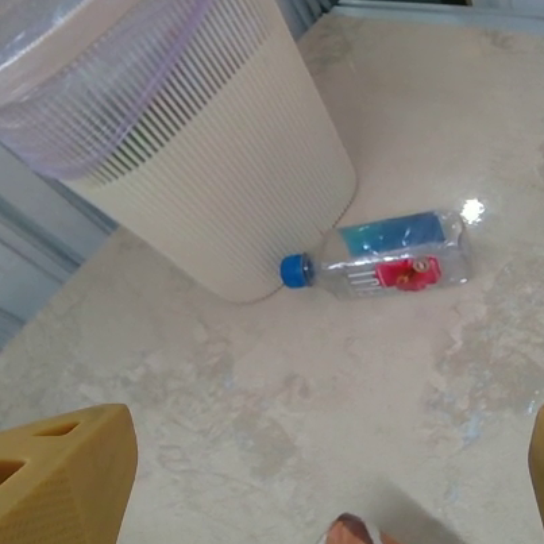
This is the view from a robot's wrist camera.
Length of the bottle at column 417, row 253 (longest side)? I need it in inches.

6.4

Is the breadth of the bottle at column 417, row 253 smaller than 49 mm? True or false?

false

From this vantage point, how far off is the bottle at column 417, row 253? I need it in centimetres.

42.3

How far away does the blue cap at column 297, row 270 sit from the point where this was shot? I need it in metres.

0.470

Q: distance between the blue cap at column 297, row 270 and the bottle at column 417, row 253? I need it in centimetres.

11.0

